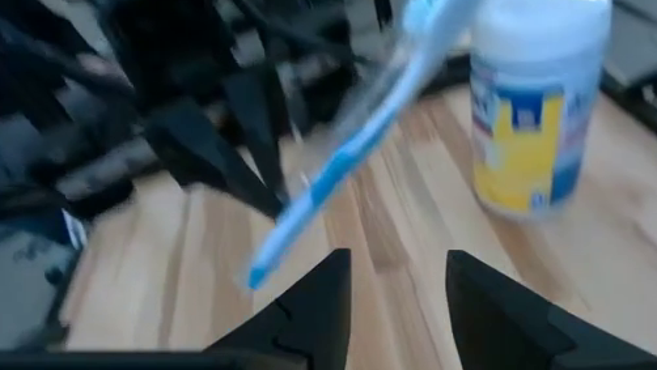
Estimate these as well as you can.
Operator: How far is point <177, 222> from me, looking through this camera?
Robot: Around 22.7 inches
Operator: Camera-to-point <225, 301> range?
Robot: Around 18.1 inches
Operator: Find the distance between point <461, 66> and the camera.
Robot: Around 25.9 inches
